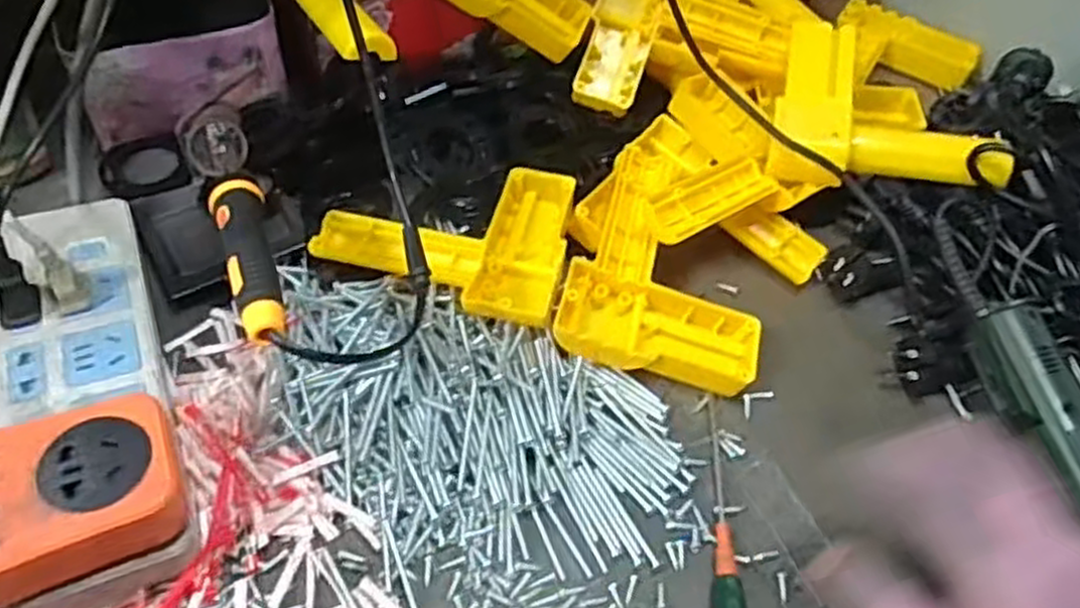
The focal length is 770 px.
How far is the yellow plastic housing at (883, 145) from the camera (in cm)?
51.4
